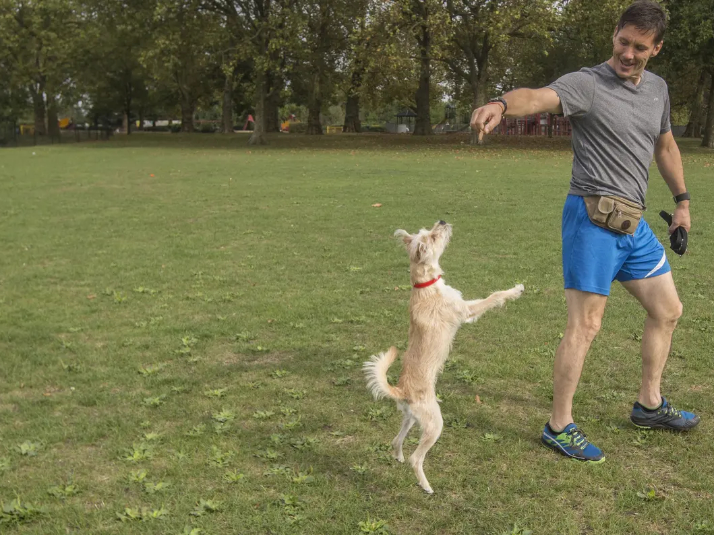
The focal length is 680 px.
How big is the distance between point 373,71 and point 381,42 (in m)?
2.56

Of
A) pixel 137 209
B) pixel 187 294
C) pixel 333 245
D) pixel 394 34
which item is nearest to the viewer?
pixel 187 294

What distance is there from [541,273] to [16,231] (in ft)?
31.6

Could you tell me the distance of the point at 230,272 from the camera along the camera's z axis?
31.5 feet

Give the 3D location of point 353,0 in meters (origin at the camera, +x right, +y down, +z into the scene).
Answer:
(-0.18, -15.03, 38.09)

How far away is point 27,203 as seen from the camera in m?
16.4

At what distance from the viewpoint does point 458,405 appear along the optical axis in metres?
5.30

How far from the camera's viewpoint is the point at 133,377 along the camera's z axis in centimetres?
598

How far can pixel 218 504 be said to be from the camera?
4.01 metres

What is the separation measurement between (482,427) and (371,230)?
7.80m

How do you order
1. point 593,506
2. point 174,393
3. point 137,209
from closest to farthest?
point 593,506, point 174,393, point 137,209

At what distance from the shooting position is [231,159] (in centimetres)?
2931

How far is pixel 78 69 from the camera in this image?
4979 centimetres

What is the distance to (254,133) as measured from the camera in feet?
131

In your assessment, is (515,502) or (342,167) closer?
(515,502)

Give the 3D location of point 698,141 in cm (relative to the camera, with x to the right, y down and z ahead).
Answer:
(2093, -776, 4083)

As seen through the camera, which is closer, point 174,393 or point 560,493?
point 560,493

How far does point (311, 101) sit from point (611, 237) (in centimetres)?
4637

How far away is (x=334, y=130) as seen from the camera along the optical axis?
250 feet

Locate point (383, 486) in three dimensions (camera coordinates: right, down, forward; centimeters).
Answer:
(17, 137, 423)

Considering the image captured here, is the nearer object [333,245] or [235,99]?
[333,245]

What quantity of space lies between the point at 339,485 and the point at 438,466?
665 mm

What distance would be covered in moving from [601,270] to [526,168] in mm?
20694
